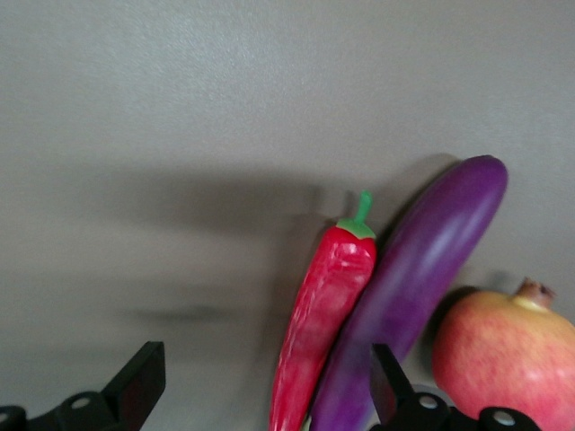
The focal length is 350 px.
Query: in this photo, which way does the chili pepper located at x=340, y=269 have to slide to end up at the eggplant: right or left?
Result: right
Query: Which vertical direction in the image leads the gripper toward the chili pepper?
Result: up
